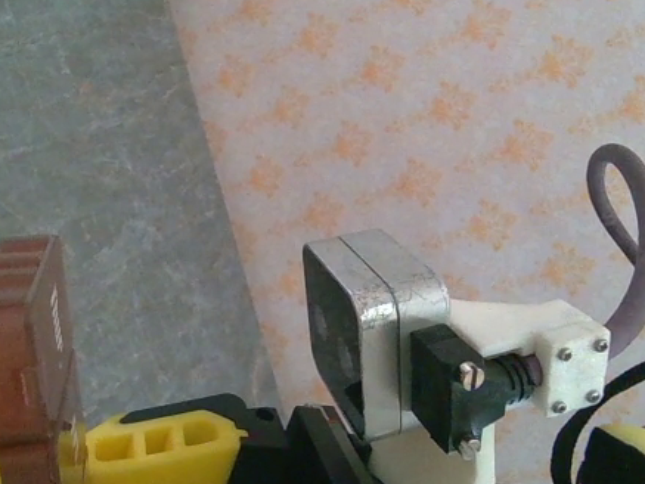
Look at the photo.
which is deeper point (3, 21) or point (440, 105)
point (440, 105)
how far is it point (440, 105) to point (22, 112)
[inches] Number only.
17.3
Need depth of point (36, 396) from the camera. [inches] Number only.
3.8
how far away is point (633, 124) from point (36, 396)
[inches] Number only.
25.5
